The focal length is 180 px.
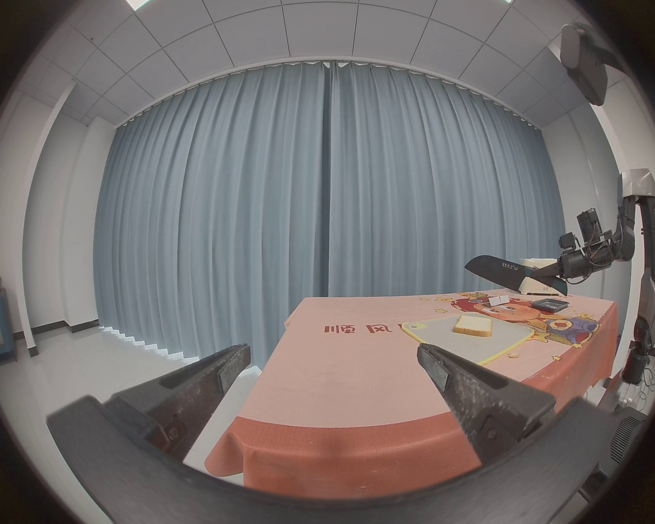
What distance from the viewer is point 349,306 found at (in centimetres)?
55.5

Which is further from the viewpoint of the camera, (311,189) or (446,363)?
(311,189)

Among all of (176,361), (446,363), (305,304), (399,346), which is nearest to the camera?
(446,363)

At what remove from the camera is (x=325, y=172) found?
116.4cm

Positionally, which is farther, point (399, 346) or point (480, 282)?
point (480, 282)

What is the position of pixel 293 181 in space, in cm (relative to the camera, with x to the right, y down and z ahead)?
(-22.4, -54.8, 116.2)

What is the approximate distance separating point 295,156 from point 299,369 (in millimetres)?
1317

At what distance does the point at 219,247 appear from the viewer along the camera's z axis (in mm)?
1192

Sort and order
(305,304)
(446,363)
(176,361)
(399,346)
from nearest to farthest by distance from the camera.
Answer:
(446,363) → (399,346) → (305,304) → (176,361)

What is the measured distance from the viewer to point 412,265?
1184mm

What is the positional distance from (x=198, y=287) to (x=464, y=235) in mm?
2129

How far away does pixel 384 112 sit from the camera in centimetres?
118.3

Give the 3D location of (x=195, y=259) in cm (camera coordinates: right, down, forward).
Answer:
(-101.0, -1.3, 118.3)

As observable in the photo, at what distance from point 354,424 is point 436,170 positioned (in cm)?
157.9

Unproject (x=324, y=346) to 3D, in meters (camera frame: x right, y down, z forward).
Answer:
(-0.004, 0.150, 0.294)

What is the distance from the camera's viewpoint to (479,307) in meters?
0.45

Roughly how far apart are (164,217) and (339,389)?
1.81m

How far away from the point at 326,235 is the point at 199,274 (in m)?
1.01

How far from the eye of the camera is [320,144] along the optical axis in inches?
45.31

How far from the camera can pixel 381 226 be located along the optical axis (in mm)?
1210

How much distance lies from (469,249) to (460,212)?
12.03 inches

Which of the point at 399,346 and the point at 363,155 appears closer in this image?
the point at 399,346

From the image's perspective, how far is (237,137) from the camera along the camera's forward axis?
1.17 m
